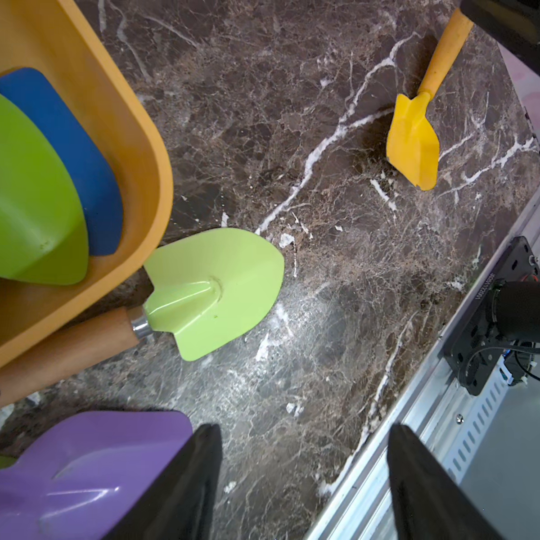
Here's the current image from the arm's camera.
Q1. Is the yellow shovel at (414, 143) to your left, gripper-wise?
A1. no

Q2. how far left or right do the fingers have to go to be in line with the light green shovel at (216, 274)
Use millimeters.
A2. left 59

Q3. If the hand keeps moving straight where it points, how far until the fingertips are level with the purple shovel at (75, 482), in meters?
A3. 0.030

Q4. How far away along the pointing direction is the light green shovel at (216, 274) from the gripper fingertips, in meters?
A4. 0.119

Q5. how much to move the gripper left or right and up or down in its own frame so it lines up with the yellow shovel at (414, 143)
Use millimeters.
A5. right 111 / up 57

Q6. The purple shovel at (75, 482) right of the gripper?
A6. no

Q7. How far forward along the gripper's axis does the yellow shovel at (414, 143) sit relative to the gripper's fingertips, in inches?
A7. 10.2

